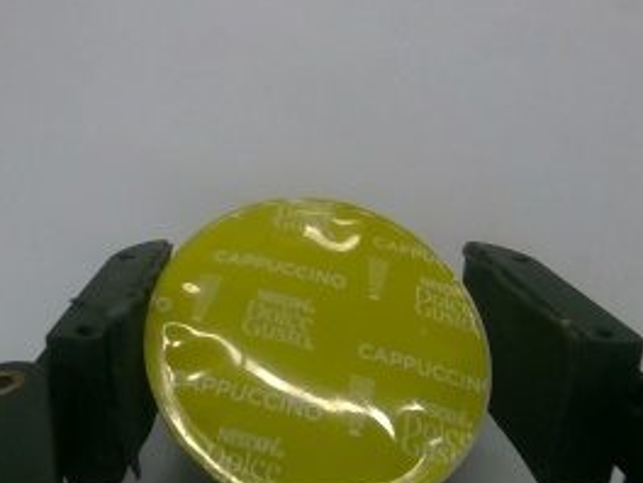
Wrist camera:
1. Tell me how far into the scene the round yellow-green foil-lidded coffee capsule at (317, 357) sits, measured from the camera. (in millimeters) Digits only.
67
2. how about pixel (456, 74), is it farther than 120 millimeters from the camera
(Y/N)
Y
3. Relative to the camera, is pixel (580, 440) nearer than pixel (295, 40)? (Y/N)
Y
